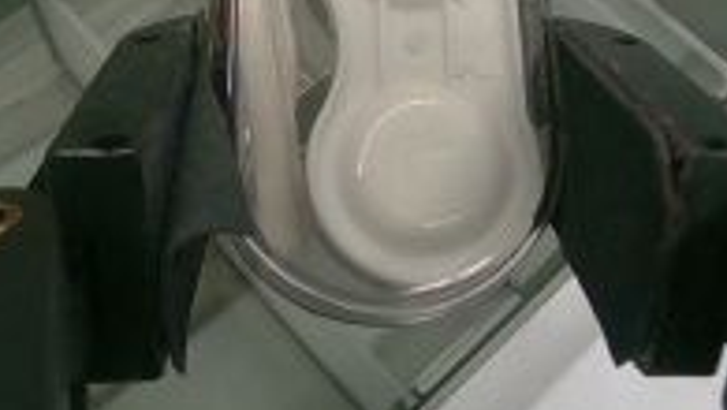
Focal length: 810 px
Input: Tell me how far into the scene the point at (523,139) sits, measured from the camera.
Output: It's about 3.8 in away.
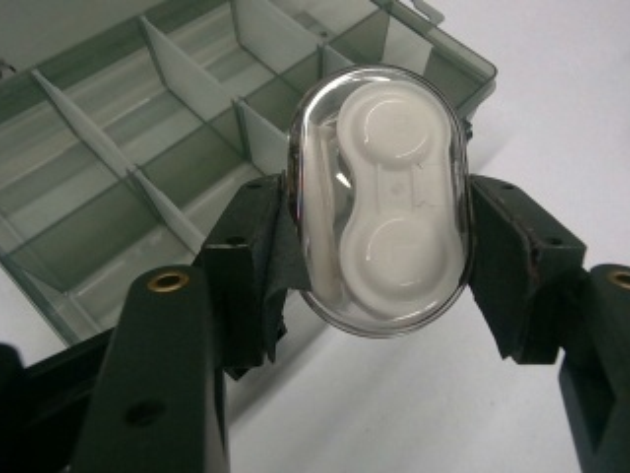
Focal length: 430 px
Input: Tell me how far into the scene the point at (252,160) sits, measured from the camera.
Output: It's about 8.0 in away.
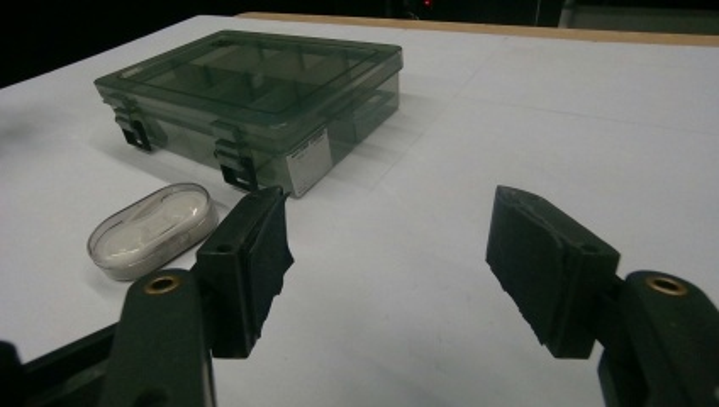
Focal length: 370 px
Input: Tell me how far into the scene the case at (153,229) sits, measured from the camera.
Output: It's about 7.4 in away.
